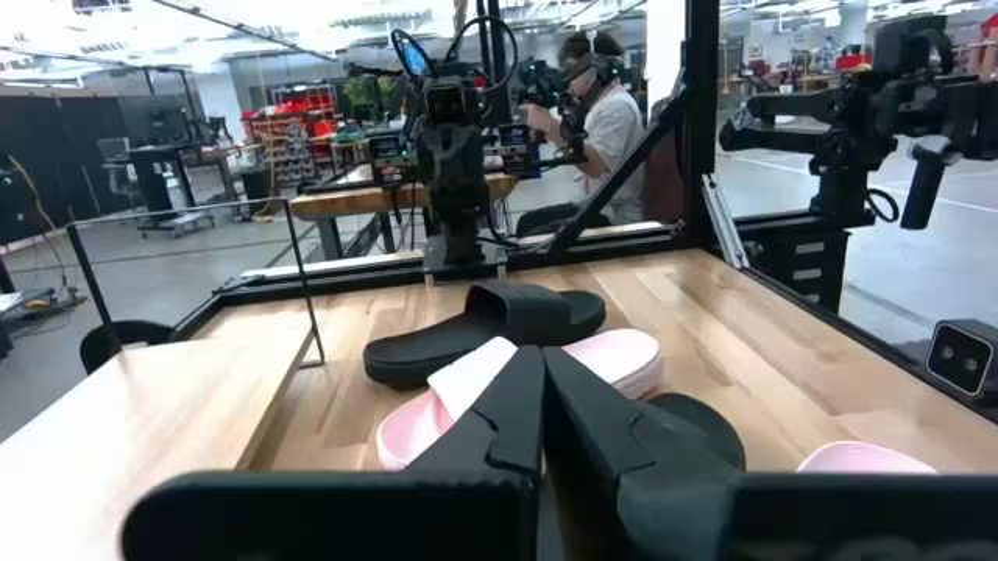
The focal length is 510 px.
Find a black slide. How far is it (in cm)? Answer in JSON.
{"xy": [521, 312], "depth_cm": 50.0}
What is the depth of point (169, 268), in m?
4.247
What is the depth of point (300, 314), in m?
0.707
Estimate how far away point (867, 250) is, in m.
3.307
